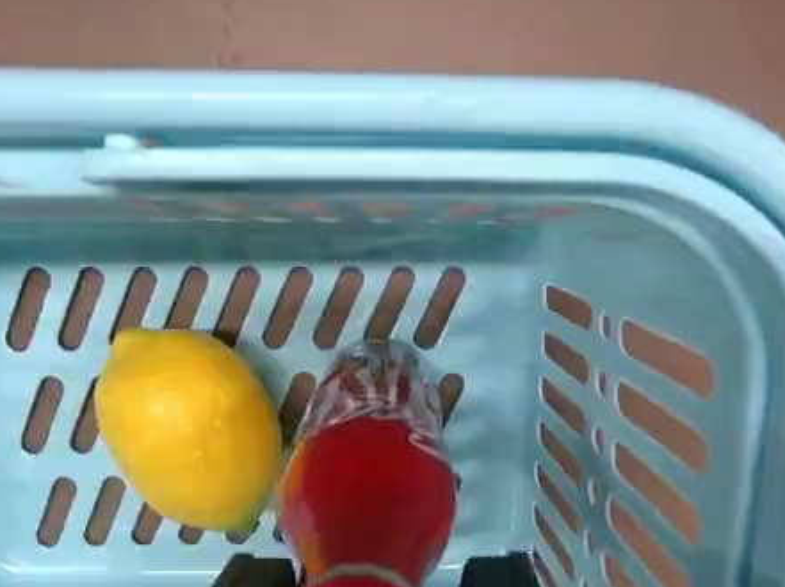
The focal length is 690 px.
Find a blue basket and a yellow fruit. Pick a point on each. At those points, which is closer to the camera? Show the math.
Blue basket: pixel (643, 297), depth: about 18.6 cm
Yellow fruit: pixel (184, 413), depth: about 24.8 cm
Comparison: 18.6 < 24.8
Answer: blue basket
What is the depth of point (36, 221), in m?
0.277
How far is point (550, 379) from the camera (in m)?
0.279
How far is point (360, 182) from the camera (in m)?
0.118
